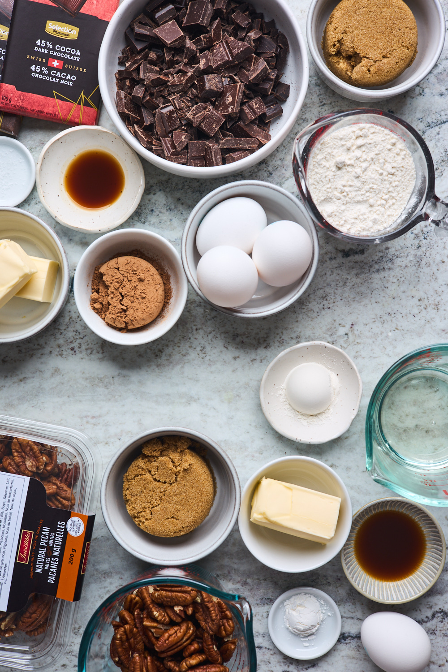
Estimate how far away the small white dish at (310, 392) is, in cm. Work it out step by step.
Endpoints: (259, 392), (362, 392)
Actual span ≈ 8.0 cm
Span in the image = 362 − 259 = 103 px
Focal length ≈ 1070 px
Distance from the camera = focal length × actual span / span in the image = 1070 × 8.0 / 103 = 83.1 cm
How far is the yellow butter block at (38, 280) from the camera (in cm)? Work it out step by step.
Endpoints: (42, 258), (33, 300)
Actual span ≈ 3.3 cm
Span in the image = √((42 − 33)² + (300 − 258)²) = 43 px
Distance from the camera = focal length × actual span / span in the image = 1070 × 3.3 / 43 = 82.1 cm
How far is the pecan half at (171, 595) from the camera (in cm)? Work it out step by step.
Endpoints: (150, 595), (197, 595)
Actual span ≈ 3.4 cm
Span in the image = 197 − 150 = 47 px
Distance from the camera = focal length × actual span / span in the image = 1070 × 3.4 / 47 = 77.4 cm
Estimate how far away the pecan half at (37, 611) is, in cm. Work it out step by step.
Endpoints: (49, 596), (27, 633)
Actual span ≈ 3.3 cm
Span in the image = √((49 − 27)² + (633 − 596)²) = 43 px
Distance from the camera = focal length × actual span / span in the image = 1070 × 3.3 / 43 = 82.1 cm
